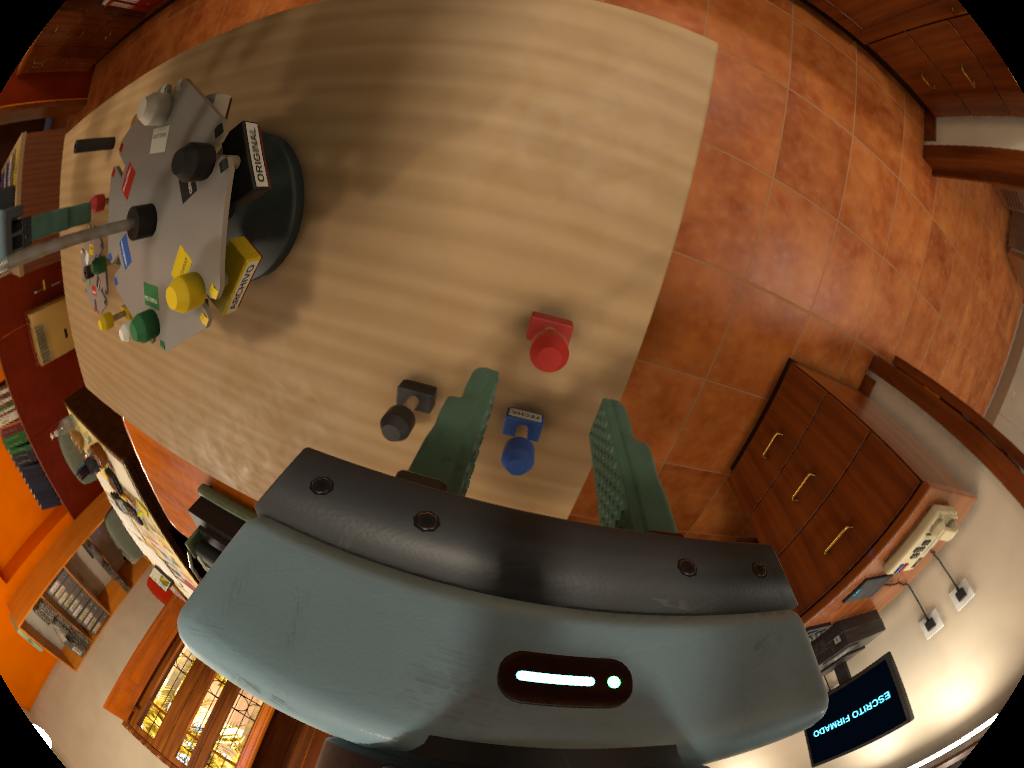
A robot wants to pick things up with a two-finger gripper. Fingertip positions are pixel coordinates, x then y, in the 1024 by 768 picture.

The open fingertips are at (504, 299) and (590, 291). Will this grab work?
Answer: No

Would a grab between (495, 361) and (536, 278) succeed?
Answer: No

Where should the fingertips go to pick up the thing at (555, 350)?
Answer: [[516, 338], [584, 340]]

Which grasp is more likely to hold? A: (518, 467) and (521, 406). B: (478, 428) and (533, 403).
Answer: A

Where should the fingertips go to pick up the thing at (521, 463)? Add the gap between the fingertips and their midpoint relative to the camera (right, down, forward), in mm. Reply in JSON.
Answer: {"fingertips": [[499, 455], [543, 421]], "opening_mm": 46, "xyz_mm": [6, 41, 259]}

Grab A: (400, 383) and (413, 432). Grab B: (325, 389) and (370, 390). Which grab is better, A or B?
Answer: A

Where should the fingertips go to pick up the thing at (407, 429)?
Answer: [[384, 392], [431, 425]]

